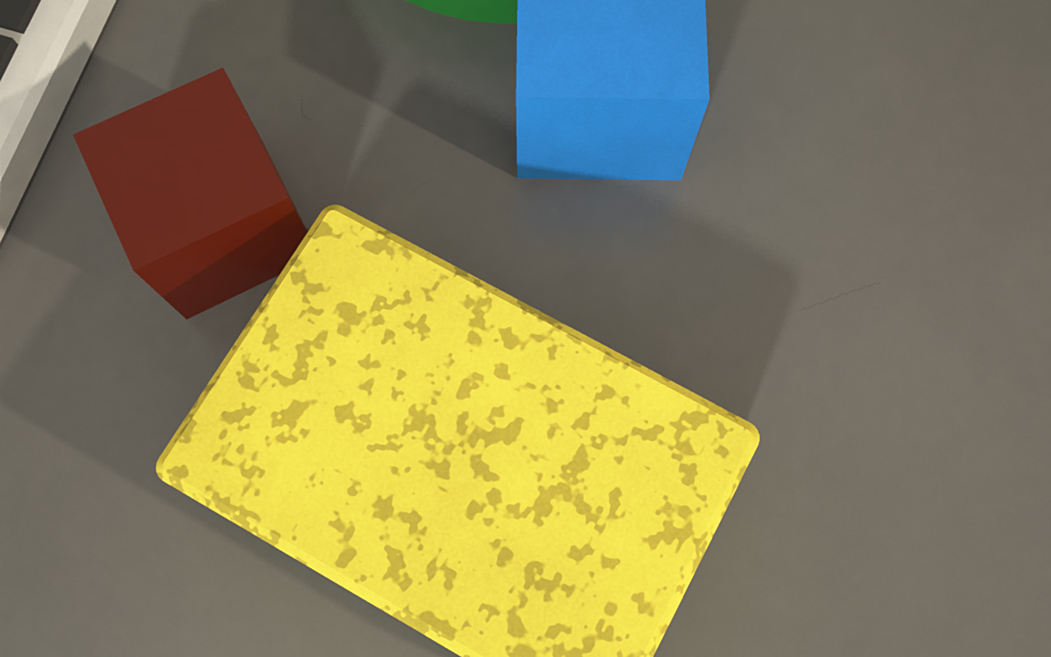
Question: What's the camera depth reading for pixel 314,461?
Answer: Roughly 19.6 cm.

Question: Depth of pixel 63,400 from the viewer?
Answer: 23.2 cm.

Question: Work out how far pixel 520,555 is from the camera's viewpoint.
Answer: Close to 19.1 cm.

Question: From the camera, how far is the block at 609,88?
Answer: Roughly 21.0 cm.

